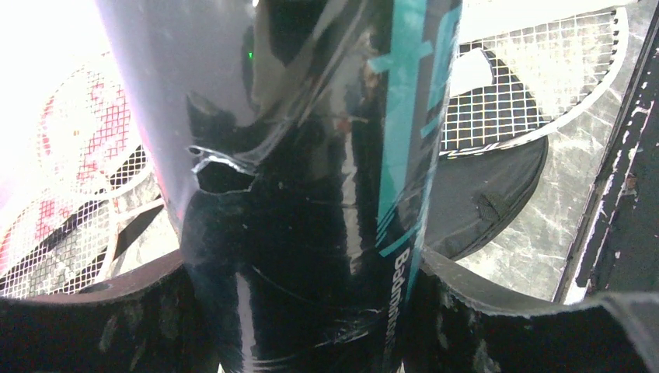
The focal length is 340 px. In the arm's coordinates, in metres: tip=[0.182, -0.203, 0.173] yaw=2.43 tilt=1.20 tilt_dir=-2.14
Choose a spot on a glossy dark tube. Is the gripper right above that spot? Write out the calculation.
Glossy dark tube: pixel (287, 95)
Spot straight below the gripper: (314, 228)
Error right in the image ~ 0.034 m (measured parallel to the ground, though from here the point appears left of the landing spot)
Error up in the image ~ 0.002 m
Image right, in the arm's axes = (cos(yaw), sin(yaw)) = (cos(2.43), sin(2.43)) = (-0.757, 0.653)
Image up, in the arm's axes = (-sin(yaw), cos(yaw)) = (-0.653, -0.757)
Move = error right * image right + error up * image up = 0.034 * (-0.757, 0.653) + 0.002 * (-0.653, -0.757) = (-0.027, 0.021) m
Target = tip + move = (0.182, -0.203) + (-0.027, 0.021) = (0.155, -0.182) m
Length of the move = sqrt((-0.027)**2 + 0.021**2) = 0.034 m
Lined up (within 0.02 m)? 0.034 >= 0.02, so no
